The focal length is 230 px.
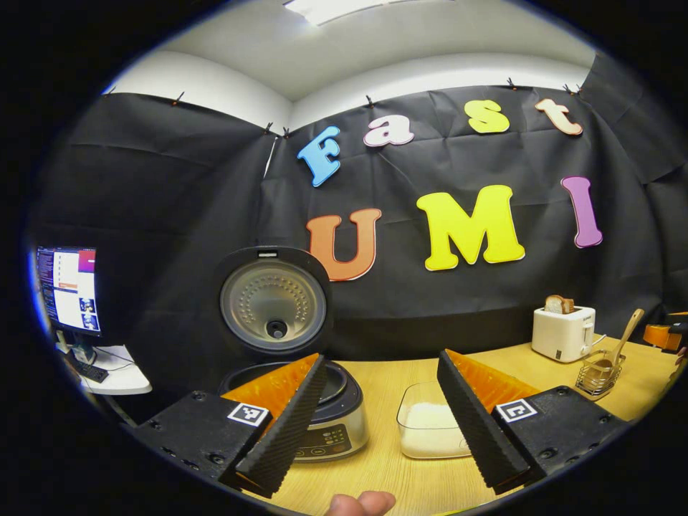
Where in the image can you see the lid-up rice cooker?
(318,415)

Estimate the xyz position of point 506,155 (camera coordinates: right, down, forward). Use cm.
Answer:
(54.8, -42.0, 57.3)

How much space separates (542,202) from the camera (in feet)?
1.654

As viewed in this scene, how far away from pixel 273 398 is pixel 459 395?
3.62 inches

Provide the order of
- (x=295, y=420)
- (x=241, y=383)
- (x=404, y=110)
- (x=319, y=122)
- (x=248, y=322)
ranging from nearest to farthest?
1. (x=295, y=420)
2. (x=241, y=383)
3. (x=248, y=322)
4. (x=404, y=110)
5. (x=319, y=122)

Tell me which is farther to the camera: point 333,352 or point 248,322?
point 333,352

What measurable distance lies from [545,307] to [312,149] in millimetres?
1219

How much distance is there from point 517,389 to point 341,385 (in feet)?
0.974

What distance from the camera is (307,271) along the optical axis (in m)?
0.389

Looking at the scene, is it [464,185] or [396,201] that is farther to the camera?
[396,201]

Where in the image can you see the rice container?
[428,429]

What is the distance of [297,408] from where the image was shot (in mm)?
83

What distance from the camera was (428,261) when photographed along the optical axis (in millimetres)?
700

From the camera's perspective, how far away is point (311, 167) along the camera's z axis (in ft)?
3.306

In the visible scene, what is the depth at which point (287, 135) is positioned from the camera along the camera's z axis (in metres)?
1.136

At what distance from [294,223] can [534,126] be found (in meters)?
1.116

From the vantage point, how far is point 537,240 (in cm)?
51.6

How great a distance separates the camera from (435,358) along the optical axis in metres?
0.652

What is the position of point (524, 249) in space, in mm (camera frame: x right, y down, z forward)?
(547, -32, 539)
